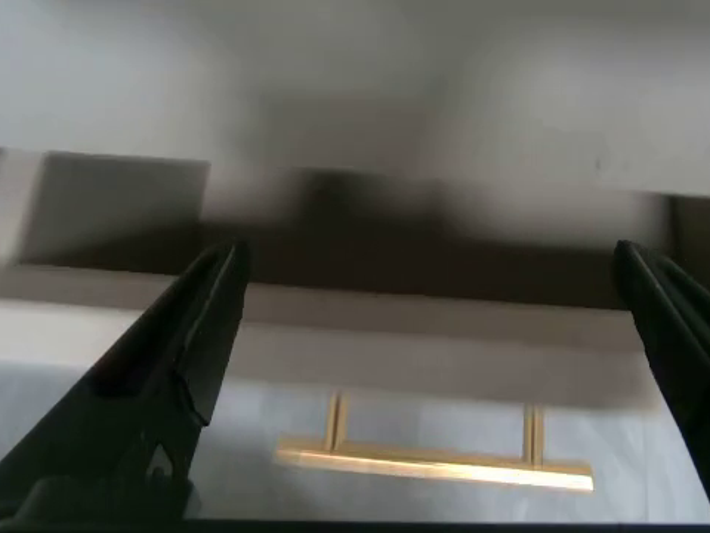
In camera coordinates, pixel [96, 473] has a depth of 67 mm.
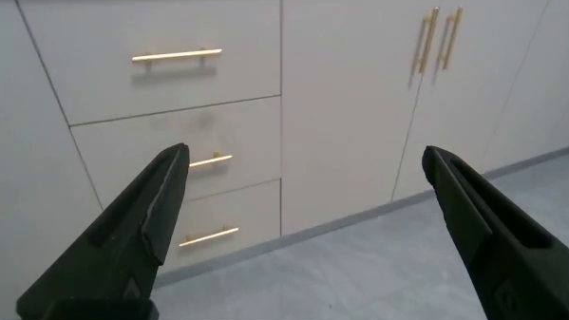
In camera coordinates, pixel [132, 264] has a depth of 79 mm.
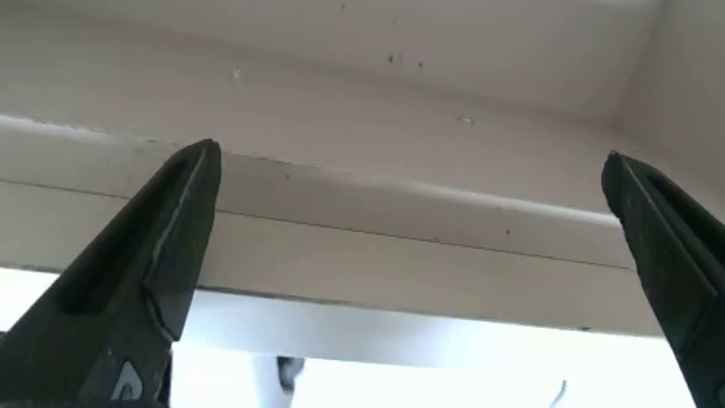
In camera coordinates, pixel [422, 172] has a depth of 152 mm.
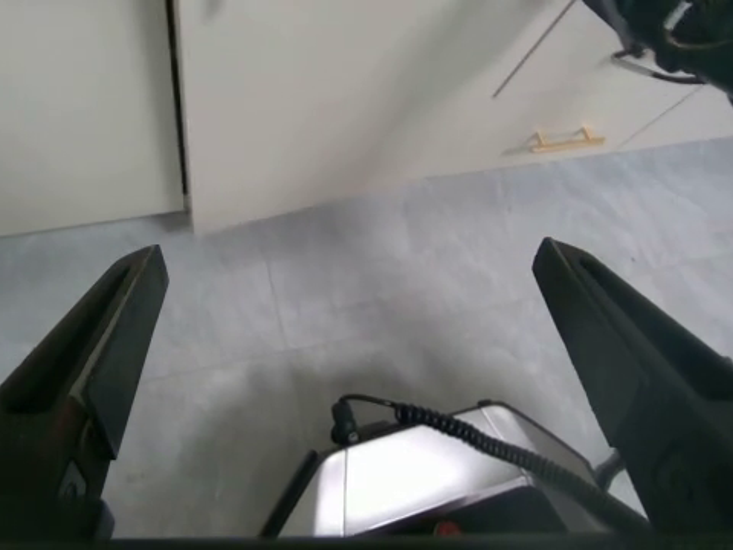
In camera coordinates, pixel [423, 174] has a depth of 870 mm.
